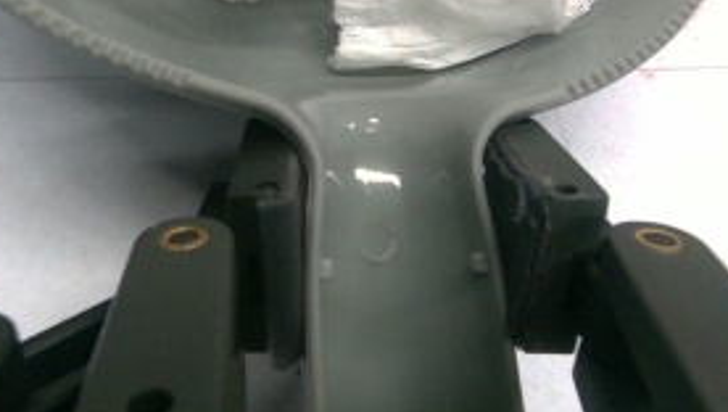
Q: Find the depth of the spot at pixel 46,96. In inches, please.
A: About 4.3 inches.
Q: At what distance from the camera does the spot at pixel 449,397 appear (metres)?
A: Close to 0.077 metres.
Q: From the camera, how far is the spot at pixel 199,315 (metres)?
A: It's about 0.060 metres away.
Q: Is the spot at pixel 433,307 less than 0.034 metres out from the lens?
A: no
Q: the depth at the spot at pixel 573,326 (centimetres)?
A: That's 8.1 centimetres.
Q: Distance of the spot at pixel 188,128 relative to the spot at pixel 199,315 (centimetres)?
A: It's about 6.4 centimetres.
